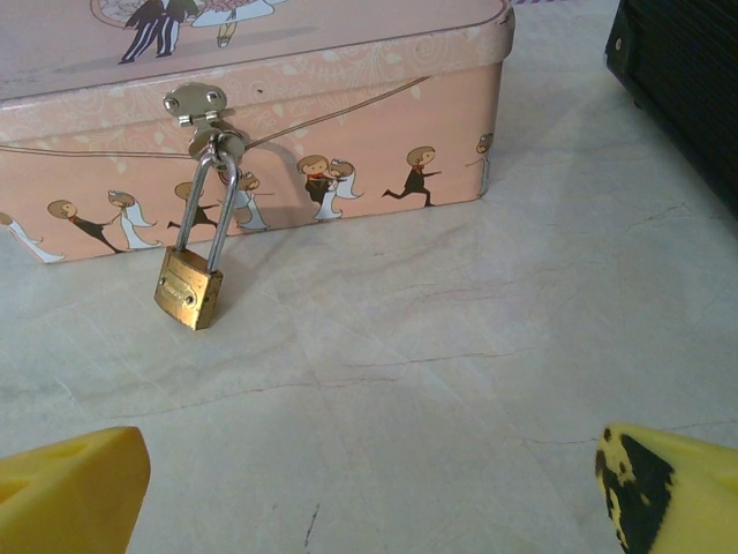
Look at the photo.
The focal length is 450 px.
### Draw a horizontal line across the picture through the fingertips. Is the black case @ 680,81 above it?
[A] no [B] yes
B

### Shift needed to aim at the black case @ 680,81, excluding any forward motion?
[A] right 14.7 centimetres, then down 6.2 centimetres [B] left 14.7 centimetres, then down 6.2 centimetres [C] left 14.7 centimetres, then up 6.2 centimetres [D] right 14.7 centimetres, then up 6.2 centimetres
D

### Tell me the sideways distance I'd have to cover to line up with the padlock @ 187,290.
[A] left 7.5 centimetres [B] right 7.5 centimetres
A

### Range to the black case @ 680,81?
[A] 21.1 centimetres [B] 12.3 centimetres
A

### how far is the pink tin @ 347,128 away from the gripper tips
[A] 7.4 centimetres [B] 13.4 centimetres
B

